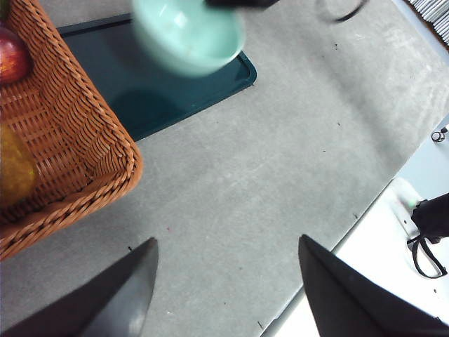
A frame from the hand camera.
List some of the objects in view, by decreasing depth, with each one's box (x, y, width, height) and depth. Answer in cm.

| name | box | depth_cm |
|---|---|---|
| dark teal tray | [59, 15, 198, 125] | 39.2 |
| brown wicker basket | [0, 0, 142, 260] | 32.0 |
| red apple | [0, 25, 32, 60] | 28.8 |
| yellow fruit | [0, 124, 38, 84] | 21.3 |

